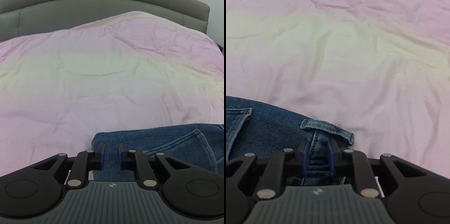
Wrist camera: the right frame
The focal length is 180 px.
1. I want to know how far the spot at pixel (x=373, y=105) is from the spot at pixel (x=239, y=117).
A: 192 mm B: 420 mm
A: 192 mm
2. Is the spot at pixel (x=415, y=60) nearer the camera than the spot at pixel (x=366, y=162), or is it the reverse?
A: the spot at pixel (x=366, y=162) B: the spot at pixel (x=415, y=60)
A: the spot at pixel (x=366, y=162)
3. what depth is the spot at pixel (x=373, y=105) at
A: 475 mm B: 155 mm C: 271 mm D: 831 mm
C: 271 mm
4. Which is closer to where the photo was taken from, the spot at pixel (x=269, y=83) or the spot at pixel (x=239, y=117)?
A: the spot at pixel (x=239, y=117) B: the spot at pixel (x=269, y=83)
A: the spot at pixel (x=239, y=117)
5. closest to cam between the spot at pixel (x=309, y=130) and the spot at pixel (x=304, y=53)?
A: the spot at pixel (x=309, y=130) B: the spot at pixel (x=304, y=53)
A: the spot at pixel (x=309, y=130)
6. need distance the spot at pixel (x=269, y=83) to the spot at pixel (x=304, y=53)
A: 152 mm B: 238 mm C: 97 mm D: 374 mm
C: 97 mm
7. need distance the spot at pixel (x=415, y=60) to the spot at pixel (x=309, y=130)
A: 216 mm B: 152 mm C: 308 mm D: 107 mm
C: 308 mm
